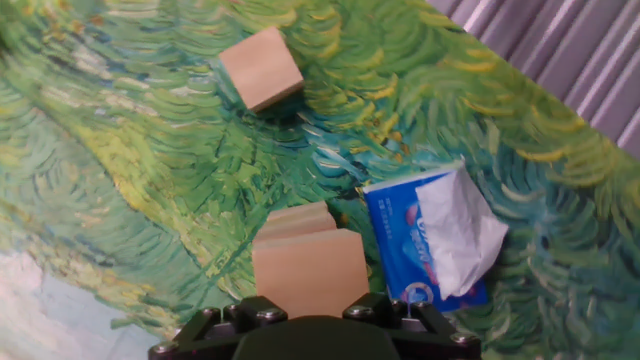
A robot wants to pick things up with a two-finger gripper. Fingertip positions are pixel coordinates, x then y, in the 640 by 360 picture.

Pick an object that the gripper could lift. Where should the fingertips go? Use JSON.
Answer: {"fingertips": [[228, 92], [299, 55]]}

